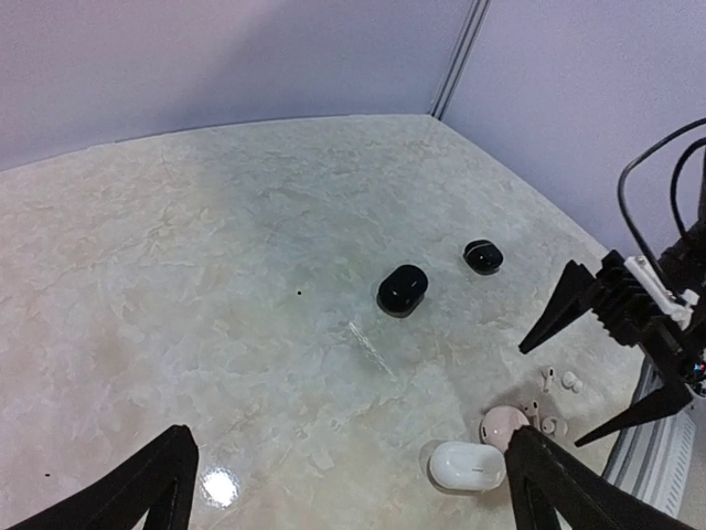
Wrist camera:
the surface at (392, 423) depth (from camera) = 28.6cm.
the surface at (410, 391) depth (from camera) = 31.2cm.
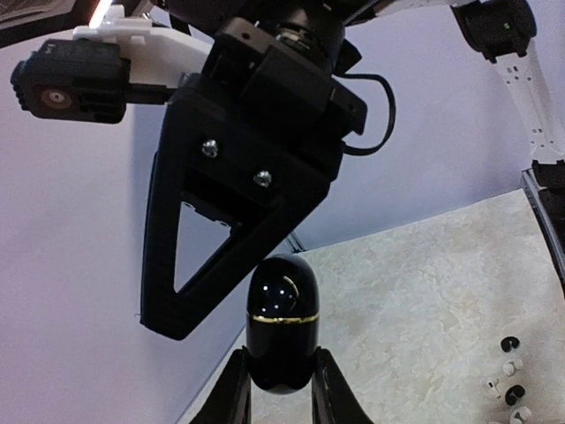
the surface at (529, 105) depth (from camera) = 29.6cm.
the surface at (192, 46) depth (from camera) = 11.3cm.
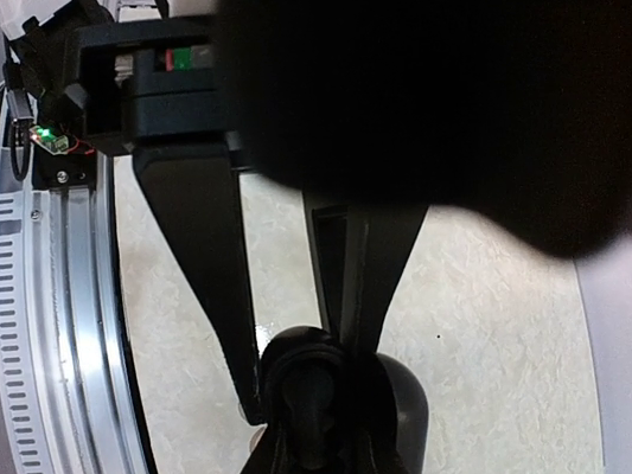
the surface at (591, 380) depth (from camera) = 57.7cm.
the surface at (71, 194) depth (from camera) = 35.1cm.
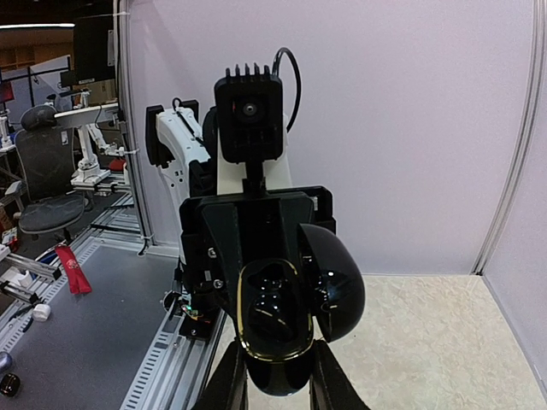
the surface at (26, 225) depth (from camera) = 145.2cm.
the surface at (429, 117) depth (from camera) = 58.4cm.
